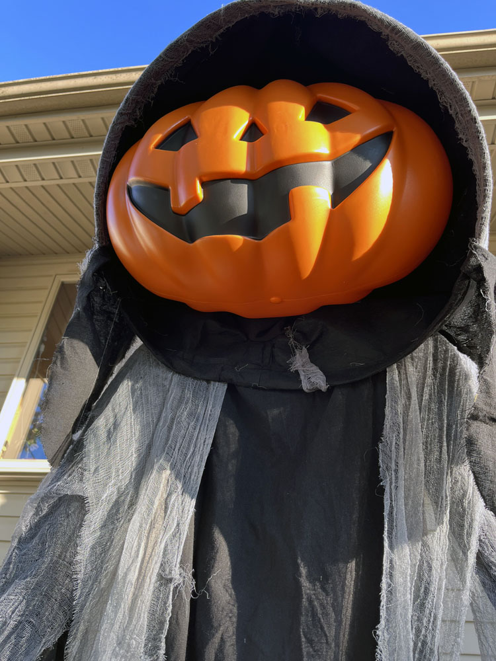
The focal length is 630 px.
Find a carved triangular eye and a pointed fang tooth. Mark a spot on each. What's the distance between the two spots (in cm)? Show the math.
Carved triangular eye: pixel (326, 113), depth ≈ 77.2 cm
Pointed fang tooth: pixel (308, 224), depth ≈ 70.7 cm
Gap across the image ≈ 15.0 cm
Depth gap = 77.2 − 70.7 = 6.5 cm
Straight-line distance = √(gap across the image² + depth gap²) = √(15.0² + 6.5²) = 16.3 cm
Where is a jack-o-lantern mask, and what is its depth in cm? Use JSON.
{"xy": [279, 199], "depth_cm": 72.3}
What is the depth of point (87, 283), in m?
0.830
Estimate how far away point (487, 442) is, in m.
0.671
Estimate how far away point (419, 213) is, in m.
0.727
